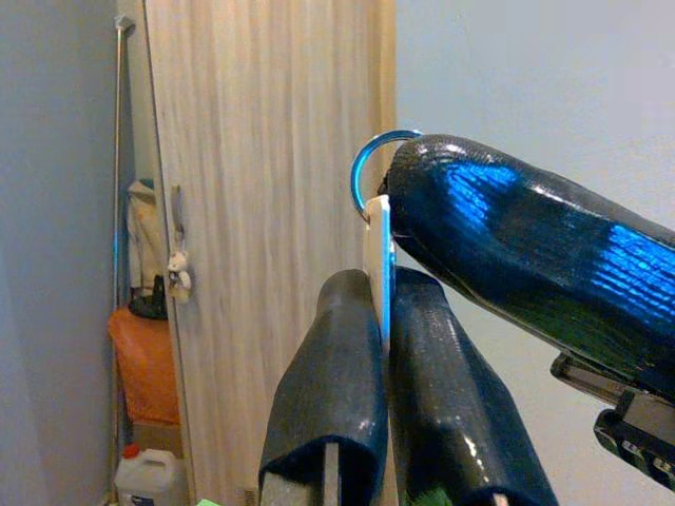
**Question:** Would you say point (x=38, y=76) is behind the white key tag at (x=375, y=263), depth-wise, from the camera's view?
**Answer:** yes

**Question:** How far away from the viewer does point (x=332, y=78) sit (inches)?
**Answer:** About 29.0 in.

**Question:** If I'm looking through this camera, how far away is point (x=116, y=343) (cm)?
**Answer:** Maybe 101.3 cm.

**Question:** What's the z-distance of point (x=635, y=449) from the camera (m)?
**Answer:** The depth is 0.133 m.

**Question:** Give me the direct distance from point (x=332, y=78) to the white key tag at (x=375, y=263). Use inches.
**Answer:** ~28.2 in

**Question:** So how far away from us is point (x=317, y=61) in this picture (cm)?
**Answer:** Point (x=317, y=61) sits about 73.5 cm away.

